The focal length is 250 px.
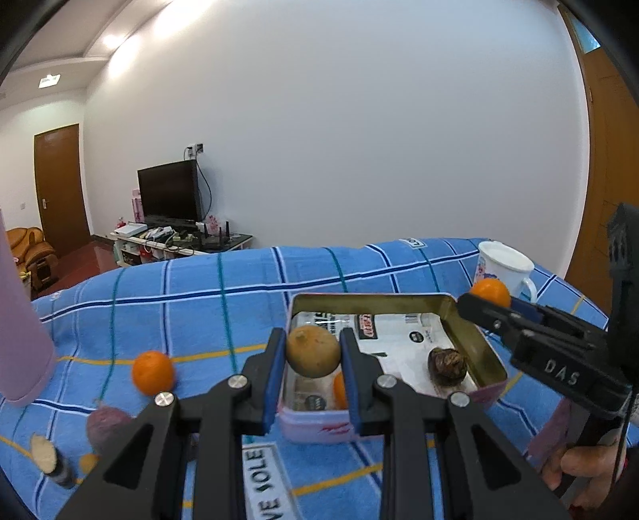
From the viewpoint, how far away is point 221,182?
149.2cm

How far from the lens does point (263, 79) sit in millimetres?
1099

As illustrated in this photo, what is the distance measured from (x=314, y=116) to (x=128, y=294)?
125.5 cm

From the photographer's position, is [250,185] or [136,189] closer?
[250,185]

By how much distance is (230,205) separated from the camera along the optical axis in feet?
5.046

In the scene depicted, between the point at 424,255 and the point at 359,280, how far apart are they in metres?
0.132

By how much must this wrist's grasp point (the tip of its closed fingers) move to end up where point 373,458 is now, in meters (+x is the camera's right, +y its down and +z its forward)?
(0.047, 0.107, 0.014)

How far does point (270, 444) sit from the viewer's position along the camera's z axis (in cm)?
15.6

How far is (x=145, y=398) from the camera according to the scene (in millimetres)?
175

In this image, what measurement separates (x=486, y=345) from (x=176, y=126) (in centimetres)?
213.4

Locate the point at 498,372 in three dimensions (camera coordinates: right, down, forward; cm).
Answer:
(17.3, 9.1, 16.5)

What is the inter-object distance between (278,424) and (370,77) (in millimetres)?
1391

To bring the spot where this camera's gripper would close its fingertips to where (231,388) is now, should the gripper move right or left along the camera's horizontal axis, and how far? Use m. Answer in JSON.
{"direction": "left", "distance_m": 0.027}

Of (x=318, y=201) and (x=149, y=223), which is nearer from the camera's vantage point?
(x=318, y=201)

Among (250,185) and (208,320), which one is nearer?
(208,320)

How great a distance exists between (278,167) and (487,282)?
1.366m

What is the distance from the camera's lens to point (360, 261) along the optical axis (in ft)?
1.130

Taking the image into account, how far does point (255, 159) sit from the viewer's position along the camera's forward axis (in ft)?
4.404

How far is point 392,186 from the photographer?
1.140 meters

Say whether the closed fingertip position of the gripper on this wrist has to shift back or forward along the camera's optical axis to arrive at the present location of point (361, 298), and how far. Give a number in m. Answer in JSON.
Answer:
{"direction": "forward", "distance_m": 0.145}

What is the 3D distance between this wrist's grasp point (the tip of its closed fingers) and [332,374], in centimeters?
11.5

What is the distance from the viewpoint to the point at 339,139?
1133 mm

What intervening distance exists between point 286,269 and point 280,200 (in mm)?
1173

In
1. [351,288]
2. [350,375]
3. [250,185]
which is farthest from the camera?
[250,185]

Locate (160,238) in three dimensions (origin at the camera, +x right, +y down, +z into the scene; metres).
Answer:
(-1.101, -0.259, 1.513)

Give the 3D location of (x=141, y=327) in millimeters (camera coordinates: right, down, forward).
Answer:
(-206, 64, 237)

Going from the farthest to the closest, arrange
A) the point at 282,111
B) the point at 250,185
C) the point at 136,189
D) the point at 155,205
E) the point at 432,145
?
the point at 136,189 → the point at 155,205 → the point at 250,185 → the point at 282,111 → the point at 432,145
